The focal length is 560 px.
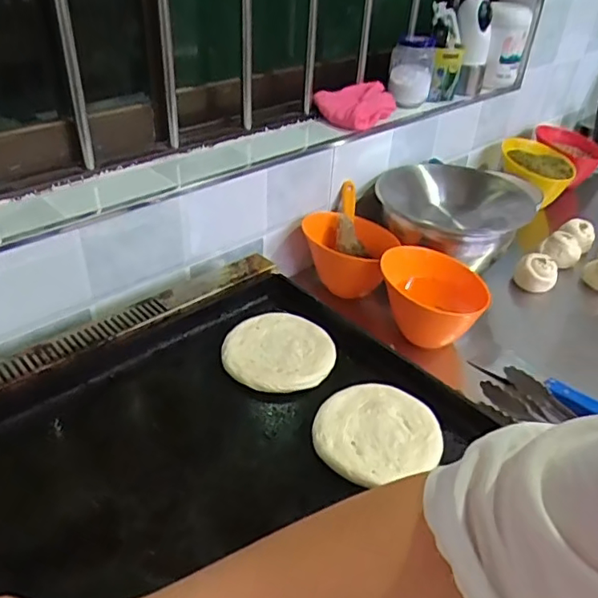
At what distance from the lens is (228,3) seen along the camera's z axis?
2.757 ft

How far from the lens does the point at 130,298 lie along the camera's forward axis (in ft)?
2.52

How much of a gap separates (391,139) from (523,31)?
601 mm

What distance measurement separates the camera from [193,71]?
1110mm

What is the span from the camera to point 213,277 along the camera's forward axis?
74.0 cm

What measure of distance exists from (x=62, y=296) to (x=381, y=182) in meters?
0.57

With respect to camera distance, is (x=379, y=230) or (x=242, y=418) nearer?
(x=242, y=418)

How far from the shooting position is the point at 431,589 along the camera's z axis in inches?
11.45

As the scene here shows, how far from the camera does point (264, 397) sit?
2.021ft

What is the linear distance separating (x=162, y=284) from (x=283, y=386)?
286 millimetres

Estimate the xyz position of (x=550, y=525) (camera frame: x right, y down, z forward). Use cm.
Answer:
(11.2, 10.1, 25.0)

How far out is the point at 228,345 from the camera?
0.65 m

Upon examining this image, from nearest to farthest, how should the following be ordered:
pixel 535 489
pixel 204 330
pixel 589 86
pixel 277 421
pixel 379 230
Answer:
pixel 535 489, pixel 277 421, pixel 204 330, pixel 379 230, pixel 589 86

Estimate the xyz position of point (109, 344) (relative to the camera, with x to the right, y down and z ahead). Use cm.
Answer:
(-21.1, 5.0, 62.4)

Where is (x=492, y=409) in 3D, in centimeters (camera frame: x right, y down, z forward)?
(26.6, 15.2, 77.3)

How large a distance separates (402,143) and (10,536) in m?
0.94

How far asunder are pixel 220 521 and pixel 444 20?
1020 millimetres

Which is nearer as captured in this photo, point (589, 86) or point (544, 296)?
point (544, 296)

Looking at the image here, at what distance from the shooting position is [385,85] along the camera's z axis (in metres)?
1.07

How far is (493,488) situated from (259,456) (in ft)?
1.03

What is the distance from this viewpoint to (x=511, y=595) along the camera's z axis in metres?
0.27

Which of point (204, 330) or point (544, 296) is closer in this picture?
point (204, 330)

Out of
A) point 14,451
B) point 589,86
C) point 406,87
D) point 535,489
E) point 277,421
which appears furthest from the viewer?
point 589,86
